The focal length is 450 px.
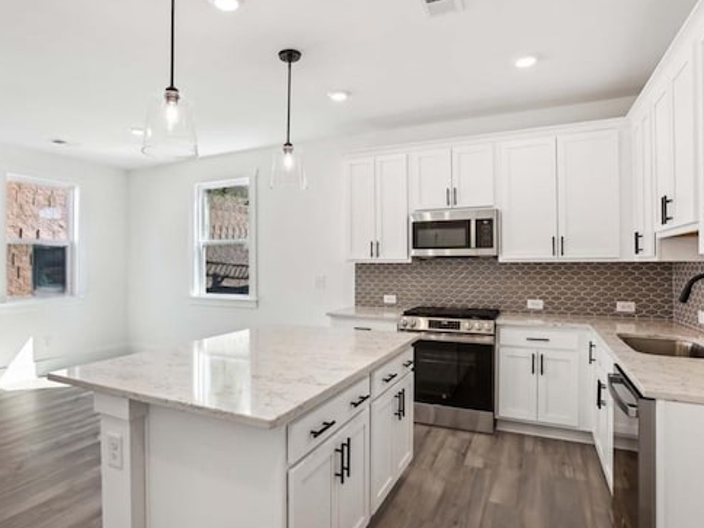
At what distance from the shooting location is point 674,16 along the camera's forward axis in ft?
8.21

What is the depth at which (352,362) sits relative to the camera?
6.78 feet

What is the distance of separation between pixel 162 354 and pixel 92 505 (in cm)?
106

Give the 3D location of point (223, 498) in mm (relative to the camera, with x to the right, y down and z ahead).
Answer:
(-459, 827, 1567)

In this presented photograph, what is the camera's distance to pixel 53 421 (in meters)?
3.59

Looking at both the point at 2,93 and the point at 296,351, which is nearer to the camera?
the point at 296,351

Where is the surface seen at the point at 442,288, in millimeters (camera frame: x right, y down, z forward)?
(842, 230, 4307)

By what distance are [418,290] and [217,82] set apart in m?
2.57

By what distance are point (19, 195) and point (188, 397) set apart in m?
4.83

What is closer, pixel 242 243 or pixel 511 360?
pixel 511 360

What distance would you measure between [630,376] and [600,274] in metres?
2.08

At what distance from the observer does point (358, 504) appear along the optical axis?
81.4 inches

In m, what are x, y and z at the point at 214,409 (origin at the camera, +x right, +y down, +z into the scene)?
(-0.44, 0.47, 1.42)

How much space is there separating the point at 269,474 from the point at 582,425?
2759 mm

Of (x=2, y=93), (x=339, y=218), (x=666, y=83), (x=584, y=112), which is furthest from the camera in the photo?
(x=339, y=218)

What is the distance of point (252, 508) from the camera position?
4.96 ft

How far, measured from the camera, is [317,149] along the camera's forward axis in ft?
15.9

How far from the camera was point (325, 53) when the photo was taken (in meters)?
2.78

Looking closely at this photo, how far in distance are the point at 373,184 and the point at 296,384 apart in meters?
2.81

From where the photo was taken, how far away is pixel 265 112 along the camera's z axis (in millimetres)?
3862

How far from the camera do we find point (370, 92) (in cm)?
347

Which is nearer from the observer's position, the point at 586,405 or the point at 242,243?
the point at 586,405

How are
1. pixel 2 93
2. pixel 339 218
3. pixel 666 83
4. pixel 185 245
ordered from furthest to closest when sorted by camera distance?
pixel 185 245 → pixel 339 218 → pixel 2 93 → pixel 666 83
